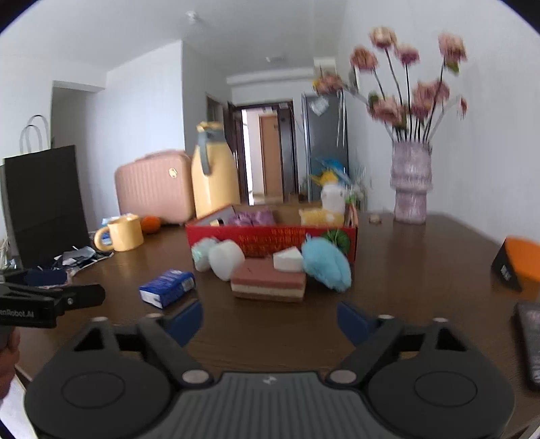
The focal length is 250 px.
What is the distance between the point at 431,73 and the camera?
2.135 feet

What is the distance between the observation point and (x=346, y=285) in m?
0.34

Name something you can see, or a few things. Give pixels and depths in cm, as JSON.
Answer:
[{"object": "blue plush", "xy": [326, 263], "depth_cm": 32.9}, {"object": "layered brown sponge", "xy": [268, 282], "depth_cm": 32.7}, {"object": "blue tissue pack", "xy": [167, 288], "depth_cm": 33.3}, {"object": "red box", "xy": [270, 236], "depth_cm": 44.4}, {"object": "white wedge sponge", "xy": [288, 259], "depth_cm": 34.5}]

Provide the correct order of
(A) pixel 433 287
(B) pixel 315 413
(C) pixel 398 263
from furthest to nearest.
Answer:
(C) pixel 398 263
(A) pixel 433 287
(B) pixel 315 413

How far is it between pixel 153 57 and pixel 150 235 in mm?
3237

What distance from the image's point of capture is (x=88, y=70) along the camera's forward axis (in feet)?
7.16

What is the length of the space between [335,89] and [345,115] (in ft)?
8.92

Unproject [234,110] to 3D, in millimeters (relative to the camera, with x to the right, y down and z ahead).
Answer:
(-700, -2537, 4359)

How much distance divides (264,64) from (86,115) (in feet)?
10.08

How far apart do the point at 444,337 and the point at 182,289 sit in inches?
13.64

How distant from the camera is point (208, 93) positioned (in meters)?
3.36

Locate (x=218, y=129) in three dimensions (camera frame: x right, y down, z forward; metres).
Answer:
(-0.154, -0.331, 0.676)

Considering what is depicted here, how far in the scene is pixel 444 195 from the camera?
0.76 metres

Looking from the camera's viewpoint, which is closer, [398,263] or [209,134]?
[398,263]

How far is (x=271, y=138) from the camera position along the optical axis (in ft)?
16.02

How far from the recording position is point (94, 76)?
233.7 cm

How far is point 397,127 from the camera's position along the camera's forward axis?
0.58m

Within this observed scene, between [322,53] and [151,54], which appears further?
[322,53]
